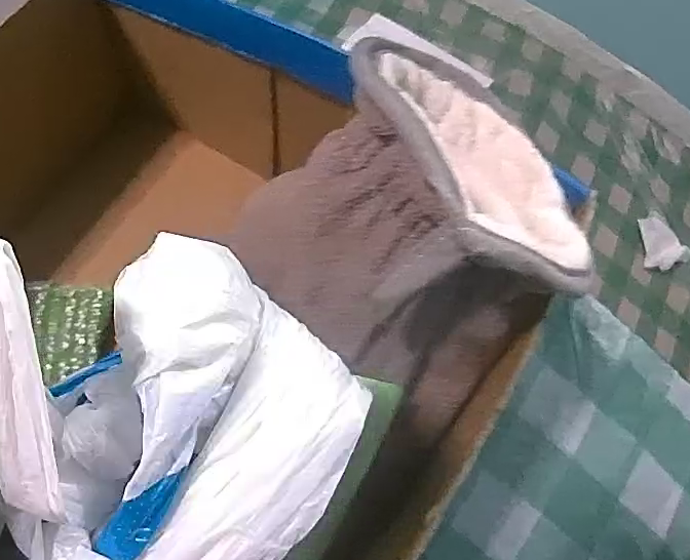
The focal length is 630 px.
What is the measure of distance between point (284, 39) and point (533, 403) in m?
0.192

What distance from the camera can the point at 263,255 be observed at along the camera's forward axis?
19.2 centimetres

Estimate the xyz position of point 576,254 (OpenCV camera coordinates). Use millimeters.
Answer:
(66, -9, 171)

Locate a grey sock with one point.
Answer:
(410, 245)

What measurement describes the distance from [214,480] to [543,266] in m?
0.097

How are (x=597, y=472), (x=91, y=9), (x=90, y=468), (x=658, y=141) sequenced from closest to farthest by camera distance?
(x=90, y=468) < (x=91, y=9) < (x=597, y=472) < (x=658, y=141)

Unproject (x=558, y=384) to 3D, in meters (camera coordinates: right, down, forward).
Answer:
(0.106, 0.045, 0.295)

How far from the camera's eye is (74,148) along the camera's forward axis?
30.0cm

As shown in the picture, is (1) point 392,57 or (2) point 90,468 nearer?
(2) point 90,468

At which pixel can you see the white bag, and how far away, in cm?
[215, 450], 9.6 cm

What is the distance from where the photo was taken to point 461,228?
0.464ft

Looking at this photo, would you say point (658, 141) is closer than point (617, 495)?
No

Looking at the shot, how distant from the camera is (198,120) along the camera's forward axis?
0.308 metres

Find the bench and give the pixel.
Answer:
(666, 491)

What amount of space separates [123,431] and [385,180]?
100 millimetres

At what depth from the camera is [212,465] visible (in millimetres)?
95

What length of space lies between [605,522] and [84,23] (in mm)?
332

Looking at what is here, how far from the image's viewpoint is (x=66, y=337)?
0.263 metres

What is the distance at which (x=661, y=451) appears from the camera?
0.288 meters

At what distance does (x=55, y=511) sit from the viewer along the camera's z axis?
3.41 inches
